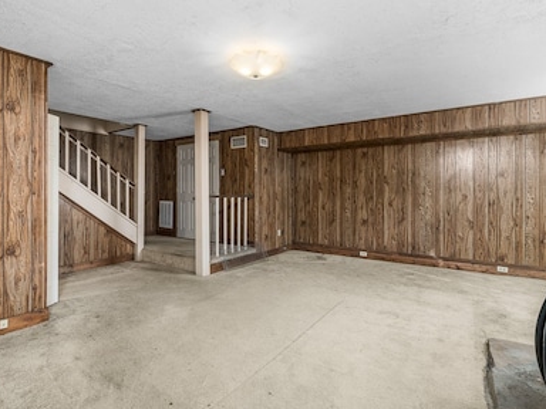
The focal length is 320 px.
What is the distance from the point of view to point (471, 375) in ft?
6.96

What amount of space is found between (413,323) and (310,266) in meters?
2.19

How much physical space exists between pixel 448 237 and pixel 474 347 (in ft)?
9.38

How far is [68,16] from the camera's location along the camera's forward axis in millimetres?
1887

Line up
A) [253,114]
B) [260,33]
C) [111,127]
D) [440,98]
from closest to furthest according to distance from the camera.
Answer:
1. [260,33]
2. [440,98]
3. [253,114]
4. [111,127]

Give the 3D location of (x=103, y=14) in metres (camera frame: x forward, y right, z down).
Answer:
(1.88, -1.08, -1.21)

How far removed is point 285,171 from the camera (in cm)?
632

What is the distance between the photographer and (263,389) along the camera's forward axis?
6.25 feet

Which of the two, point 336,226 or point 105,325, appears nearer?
point 105,325

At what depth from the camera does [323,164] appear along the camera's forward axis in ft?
20.0

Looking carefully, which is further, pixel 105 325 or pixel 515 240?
pixel 515 240

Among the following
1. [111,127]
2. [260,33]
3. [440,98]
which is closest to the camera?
[260,33]

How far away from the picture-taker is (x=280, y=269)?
4828mm

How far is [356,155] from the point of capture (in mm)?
5727

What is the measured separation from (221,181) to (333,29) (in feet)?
13.5

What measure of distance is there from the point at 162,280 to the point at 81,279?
1.09m

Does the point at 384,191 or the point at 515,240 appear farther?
the point at 384,191

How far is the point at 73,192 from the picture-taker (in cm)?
449

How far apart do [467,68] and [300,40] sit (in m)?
1.70

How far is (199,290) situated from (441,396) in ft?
8.40

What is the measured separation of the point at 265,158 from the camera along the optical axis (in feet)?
18.9

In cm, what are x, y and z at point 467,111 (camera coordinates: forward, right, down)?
(431, 253, -125)

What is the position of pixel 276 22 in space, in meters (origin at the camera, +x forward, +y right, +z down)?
(2.03, 0.01, -1.21)
